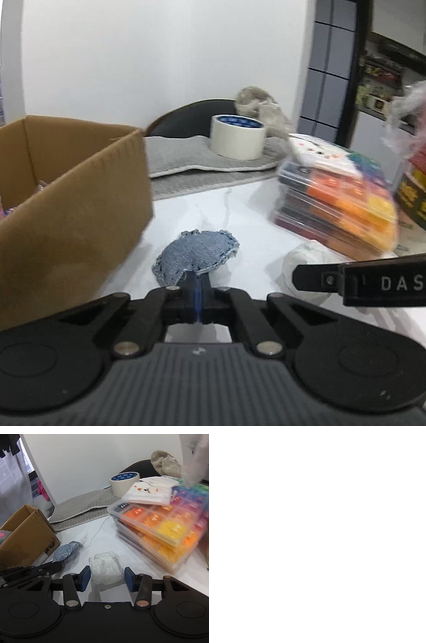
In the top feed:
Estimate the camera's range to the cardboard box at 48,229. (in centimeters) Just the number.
8.9

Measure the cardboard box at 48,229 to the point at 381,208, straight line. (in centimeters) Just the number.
25.4

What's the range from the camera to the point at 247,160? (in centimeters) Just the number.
35.1

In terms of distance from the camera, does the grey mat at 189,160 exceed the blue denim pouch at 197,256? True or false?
true

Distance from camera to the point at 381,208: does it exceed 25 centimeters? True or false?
false

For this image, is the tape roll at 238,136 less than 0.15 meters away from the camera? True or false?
false

